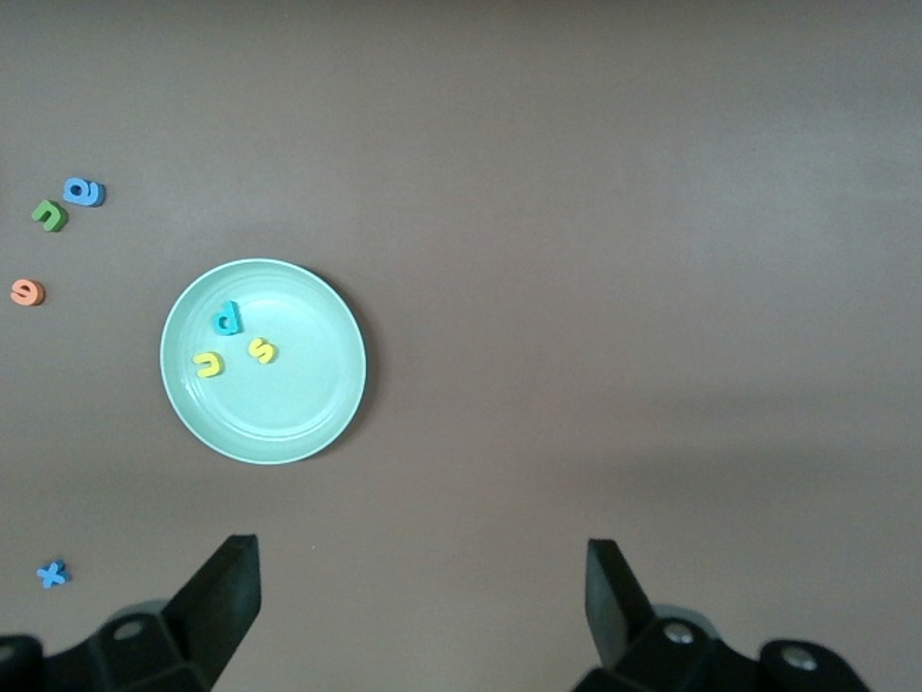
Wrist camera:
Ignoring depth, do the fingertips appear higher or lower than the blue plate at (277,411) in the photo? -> In the photo, the fingertips appear lower than the blue plate at (277,411).
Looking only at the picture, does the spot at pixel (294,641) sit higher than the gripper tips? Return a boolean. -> False.
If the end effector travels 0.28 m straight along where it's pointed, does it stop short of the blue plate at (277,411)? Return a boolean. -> True
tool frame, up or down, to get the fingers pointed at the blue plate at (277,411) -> It's down in the gripper's frame.
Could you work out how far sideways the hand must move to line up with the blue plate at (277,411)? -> 17.2 cm to the left, roughly.
